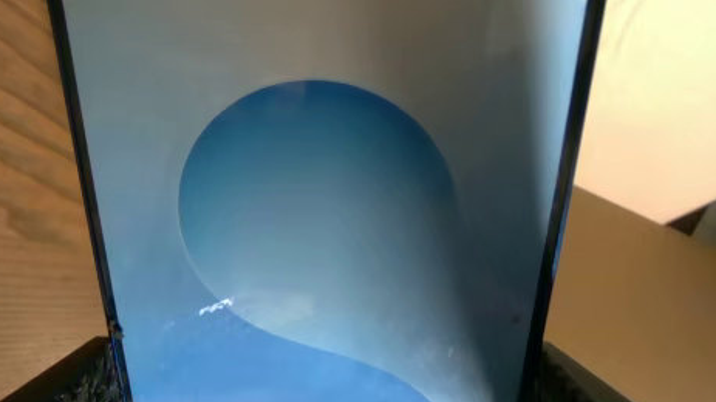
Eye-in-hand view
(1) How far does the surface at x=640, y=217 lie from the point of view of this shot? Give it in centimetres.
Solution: 92.0
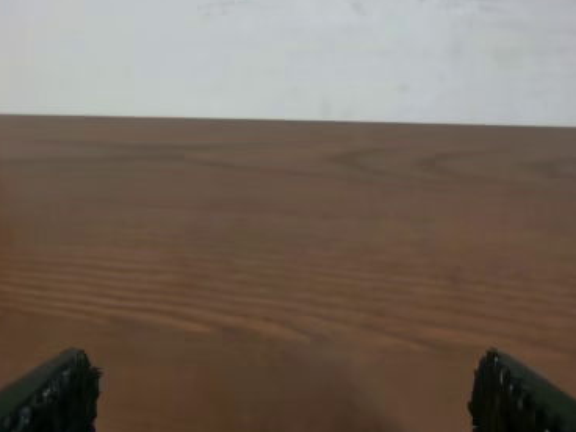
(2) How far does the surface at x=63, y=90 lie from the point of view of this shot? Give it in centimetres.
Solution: 63.3
